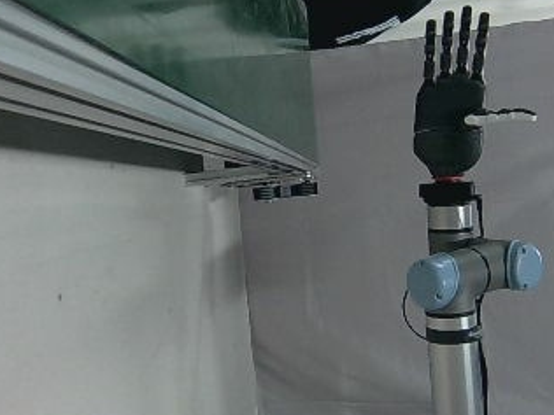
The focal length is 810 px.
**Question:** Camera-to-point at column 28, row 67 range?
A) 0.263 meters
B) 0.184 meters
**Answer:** A

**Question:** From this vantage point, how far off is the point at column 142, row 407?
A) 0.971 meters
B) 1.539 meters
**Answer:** A

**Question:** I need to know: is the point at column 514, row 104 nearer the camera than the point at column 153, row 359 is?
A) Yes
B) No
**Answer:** B

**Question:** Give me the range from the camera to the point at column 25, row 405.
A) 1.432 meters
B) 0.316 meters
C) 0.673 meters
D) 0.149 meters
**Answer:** C

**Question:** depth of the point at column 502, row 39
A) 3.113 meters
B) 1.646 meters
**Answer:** B

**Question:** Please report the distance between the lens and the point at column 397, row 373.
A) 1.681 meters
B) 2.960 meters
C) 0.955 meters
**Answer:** A

